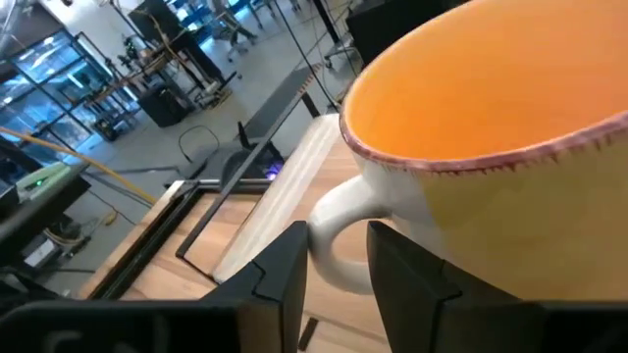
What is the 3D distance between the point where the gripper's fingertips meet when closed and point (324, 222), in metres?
0.010

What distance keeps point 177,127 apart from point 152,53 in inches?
42.96

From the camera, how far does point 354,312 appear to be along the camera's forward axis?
0.579 feet

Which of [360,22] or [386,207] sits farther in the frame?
[360,22]

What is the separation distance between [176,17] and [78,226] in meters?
2.859

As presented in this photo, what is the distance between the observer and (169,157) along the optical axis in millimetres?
3795

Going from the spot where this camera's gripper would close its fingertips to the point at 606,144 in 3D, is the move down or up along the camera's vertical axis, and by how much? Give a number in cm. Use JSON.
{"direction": "up", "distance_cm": 2.5}

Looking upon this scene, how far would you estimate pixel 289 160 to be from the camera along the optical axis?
32.1 centimetres

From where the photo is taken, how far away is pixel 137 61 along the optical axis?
179.69 inches

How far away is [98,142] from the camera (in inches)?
197.98

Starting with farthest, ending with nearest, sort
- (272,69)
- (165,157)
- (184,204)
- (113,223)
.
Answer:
(272,69)
(165,157)
(113,223)
(184,204)

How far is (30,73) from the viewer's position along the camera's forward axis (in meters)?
4.459

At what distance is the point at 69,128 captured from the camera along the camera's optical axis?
4.820 m

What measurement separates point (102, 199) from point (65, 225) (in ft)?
1.540

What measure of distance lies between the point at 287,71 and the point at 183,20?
176.3cm

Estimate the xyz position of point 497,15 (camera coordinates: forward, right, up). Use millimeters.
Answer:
(132, 78, 69)

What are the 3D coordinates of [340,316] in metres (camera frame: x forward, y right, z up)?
(0.179, 0.016, -0.077)

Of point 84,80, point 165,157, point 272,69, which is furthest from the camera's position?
point 84,80

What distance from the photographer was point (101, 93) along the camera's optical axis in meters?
4.827

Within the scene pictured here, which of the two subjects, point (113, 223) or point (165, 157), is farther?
point (165, 157)

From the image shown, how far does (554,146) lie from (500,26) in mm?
98

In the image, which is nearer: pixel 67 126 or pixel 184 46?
pixel 184 46

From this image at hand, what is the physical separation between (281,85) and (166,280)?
3.352 metres

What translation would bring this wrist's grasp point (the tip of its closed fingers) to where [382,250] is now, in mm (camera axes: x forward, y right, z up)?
(-20, 9, -1)

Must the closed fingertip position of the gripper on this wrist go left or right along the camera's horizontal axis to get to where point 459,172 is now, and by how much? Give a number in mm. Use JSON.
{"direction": "right", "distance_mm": 22}

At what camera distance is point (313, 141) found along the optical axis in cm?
33.1

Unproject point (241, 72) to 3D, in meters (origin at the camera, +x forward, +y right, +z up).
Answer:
(4.934, -1.086, 1.666)
